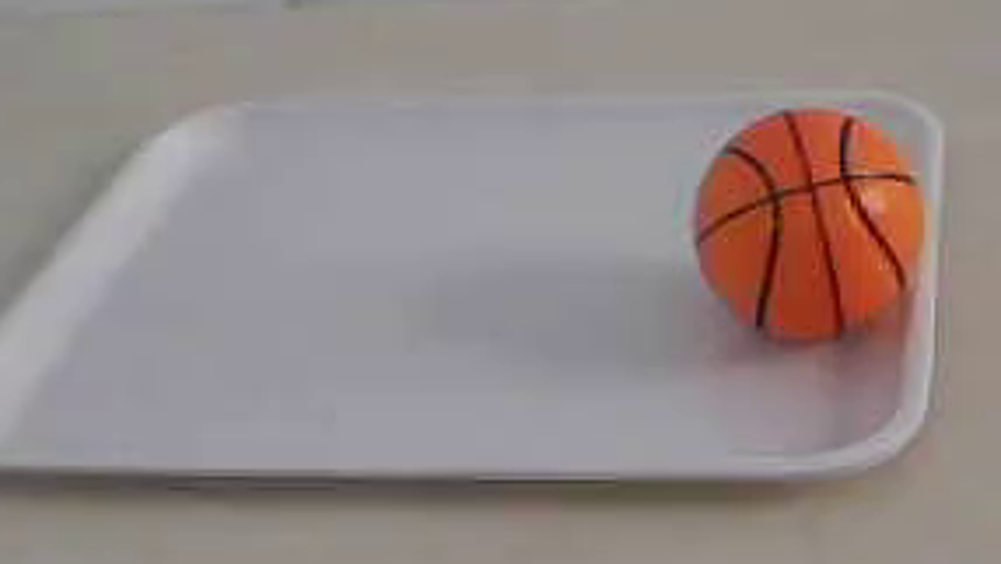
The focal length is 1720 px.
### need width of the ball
about 5.8cm

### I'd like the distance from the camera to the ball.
about 42.4cm

